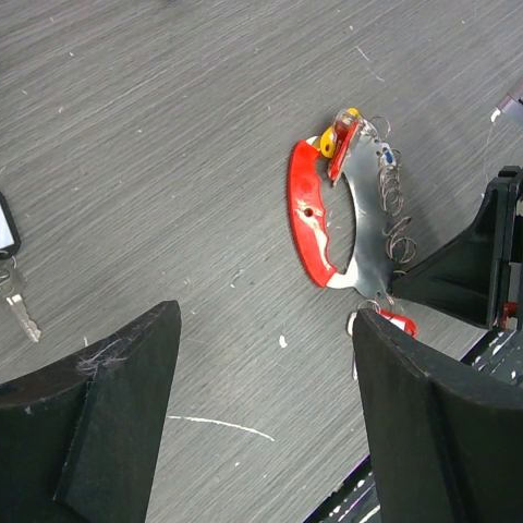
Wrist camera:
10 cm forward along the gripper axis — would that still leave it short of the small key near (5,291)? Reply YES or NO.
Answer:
NO
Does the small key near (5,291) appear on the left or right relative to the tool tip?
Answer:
Going by the photo, left.
